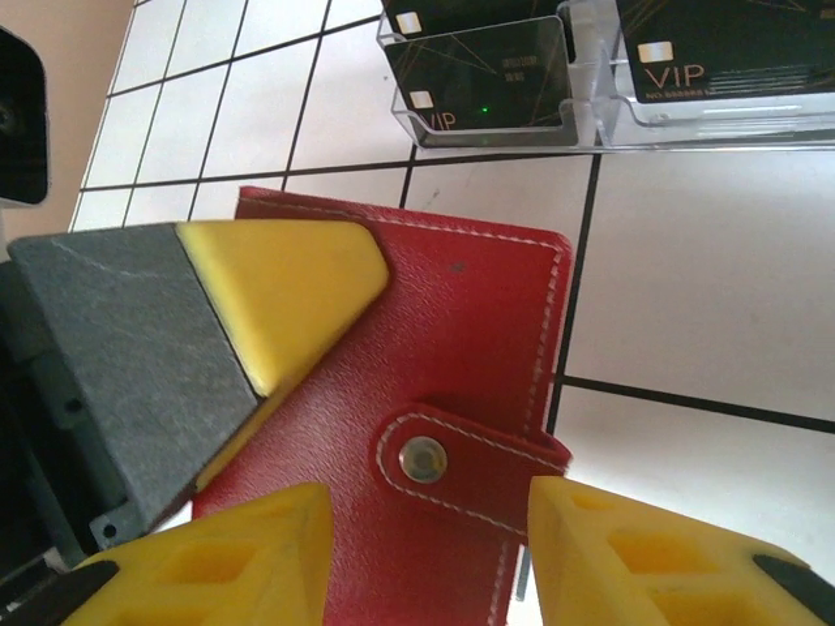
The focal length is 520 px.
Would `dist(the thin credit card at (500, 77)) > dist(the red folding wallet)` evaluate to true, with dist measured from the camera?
yes
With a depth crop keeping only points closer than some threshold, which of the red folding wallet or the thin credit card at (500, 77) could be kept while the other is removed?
the red folding wallet
